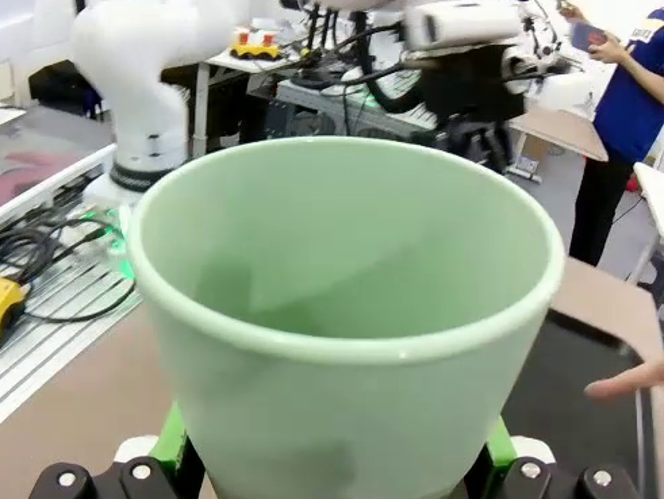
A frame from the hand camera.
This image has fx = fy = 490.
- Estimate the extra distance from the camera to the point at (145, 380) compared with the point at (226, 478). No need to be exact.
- 12 inches
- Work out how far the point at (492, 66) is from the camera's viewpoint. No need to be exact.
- 14 inches
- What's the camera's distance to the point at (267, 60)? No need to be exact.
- 70 inches
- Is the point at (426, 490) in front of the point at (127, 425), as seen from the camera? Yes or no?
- yes
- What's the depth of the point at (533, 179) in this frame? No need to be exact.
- 130 inches
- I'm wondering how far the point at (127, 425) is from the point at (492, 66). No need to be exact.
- 17 inches
